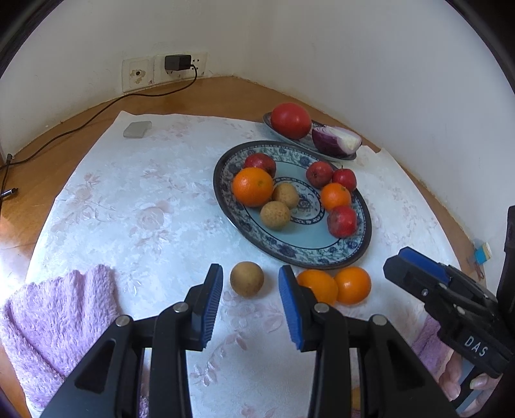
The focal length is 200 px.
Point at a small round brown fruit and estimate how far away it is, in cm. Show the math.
Pixel: (246, 278)
Opposite edges: (231, 271), (262, 286)
Apparent span = √((262 − 231)² + (286 − 271)²) = 34 px
Real span ≈ 2.3 cm
Distance = focal length × real span / apparent span = 200 × 2.3 / 34 = 13.5 cm
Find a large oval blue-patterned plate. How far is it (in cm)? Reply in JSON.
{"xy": [322, 254], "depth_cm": 16.2}
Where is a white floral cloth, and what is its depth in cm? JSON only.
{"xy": [135, 206], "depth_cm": 15.8}
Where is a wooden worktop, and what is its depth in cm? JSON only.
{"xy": [224, 93], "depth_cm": 41.3}
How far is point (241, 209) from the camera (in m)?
0.174
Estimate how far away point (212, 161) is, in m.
0.219
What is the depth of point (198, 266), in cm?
13.9
